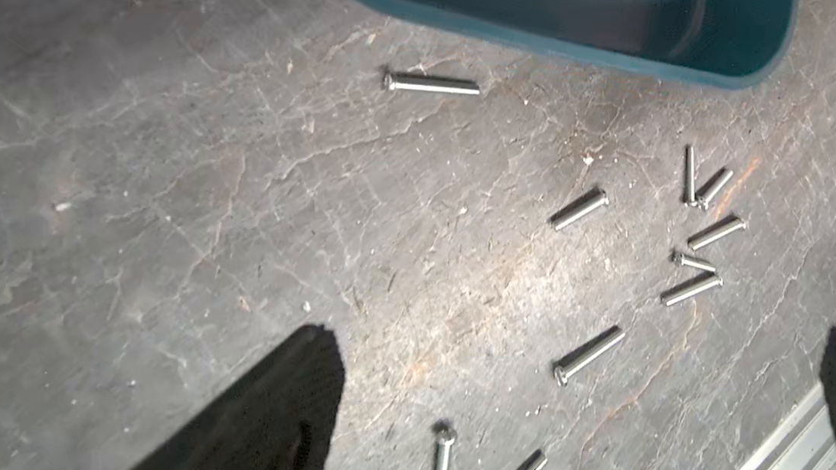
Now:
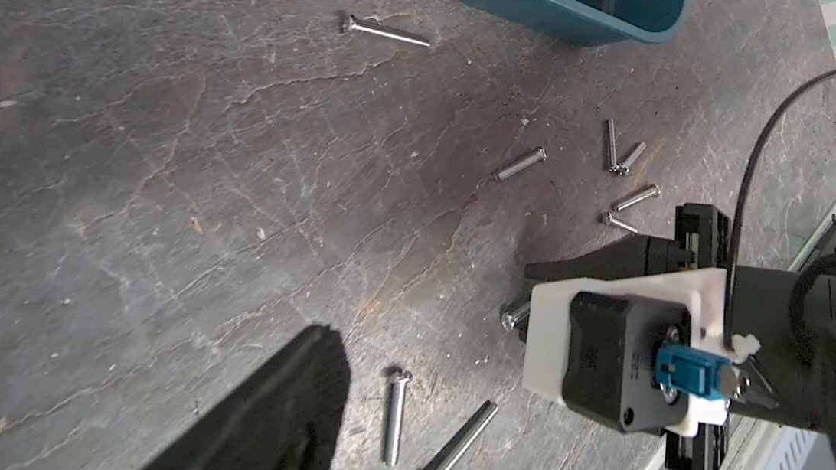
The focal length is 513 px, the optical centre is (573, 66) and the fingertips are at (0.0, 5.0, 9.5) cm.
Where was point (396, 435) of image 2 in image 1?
out of view
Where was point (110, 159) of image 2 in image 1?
[160, 249]
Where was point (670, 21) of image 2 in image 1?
[766, 56]
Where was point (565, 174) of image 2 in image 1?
[633, 214]
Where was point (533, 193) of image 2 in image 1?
[595, 237]
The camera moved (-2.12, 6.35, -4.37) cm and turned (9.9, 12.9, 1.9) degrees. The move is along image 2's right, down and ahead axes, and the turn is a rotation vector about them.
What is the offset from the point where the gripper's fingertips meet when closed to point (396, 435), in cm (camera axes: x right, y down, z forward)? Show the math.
Match in image 1: out of view, so can't triangulate
Depth ≈ 21.6 cm
Right of the camera ≈ -7.4 cm
Down from the camera ≈ 14.6 cm
Offset = (right, down, depth) - fingertips = (-7.4, 14.6, 21.6) - (0.0, 5.0, 9.5) = (-7.4, 9.6, 12.1) cm
If I closed now, would that point be between the fingertips? no
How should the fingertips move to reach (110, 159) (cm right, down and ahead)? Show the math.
Match in image 1: (160, 249)
Lens distortion: small
Without the rotation = (160, 249) rotated by (-9.9, -12.9, -1.9) degrees = (-129, 448)
Disparity in y = 448 - 159 = 289 px
Pixels from centre = 448 - 66 = 382 px
Depth = (focal length × move down - pixels from centre × move ahead) / disparity = (513 × 6.35 - 382 × (-4.37)) / 289 = (3257.55 - (-1669.34)) / 289 = 4926.89 / 289 = 17.0 cm
Right of the camera ≈ -15.4 cm
Down from the camera ≈ 2.9 cm
Offset = (right, down, depth) - fingertips = (-15.4, 2.9, 17.0) - (0.0, 5.0, 9.5) = (-15.4, -2.1, 7.5) cm
If I closed now, would that point be between the fingertips? no
